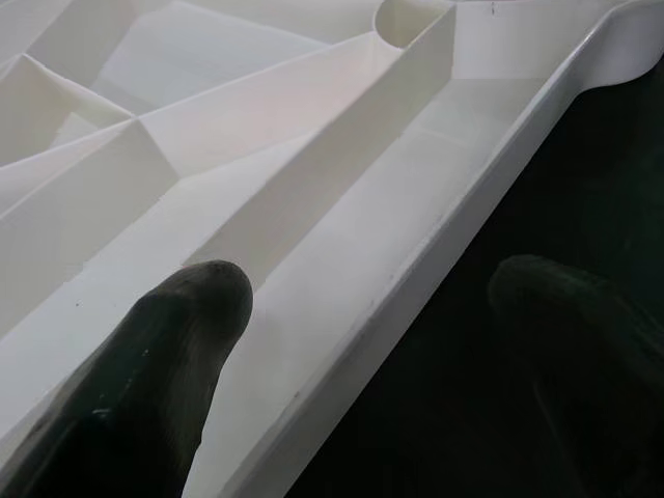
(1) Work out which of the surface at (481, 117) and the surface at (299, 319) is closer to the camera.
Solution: The surface at (299, 319).
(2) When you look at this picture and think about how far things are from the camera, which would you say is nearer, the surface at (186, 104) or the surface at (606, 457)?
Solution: The surface at (606, 457).
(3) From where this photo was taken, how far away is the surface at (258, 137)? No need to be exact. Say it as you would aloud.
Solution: One hundred eighty-four millimetres.
